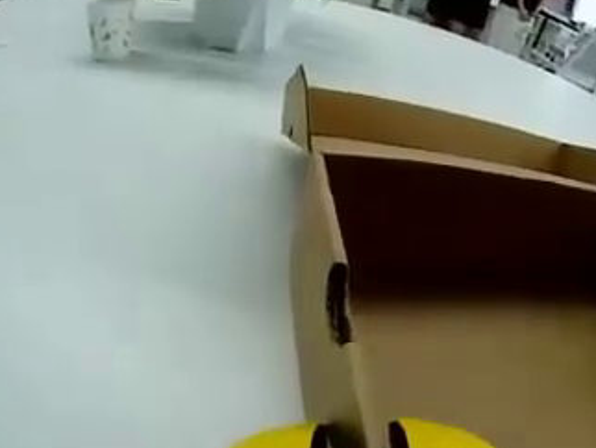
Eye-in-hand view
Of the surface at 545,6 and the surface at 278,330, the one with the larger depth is the surface at 545,6.
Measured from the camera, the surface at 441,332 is 19.4 cm away.
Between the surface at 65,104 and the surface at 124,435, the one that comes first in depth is the surface at 124,435.
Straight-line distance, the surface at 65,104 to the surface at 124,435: 35.4 cm.
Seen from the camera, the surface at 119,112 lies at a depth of 35.2 cm.
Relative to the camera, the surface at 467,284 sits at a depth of 21.9 cm.
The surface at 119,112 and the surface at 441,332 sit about 34.7 cm from each other.
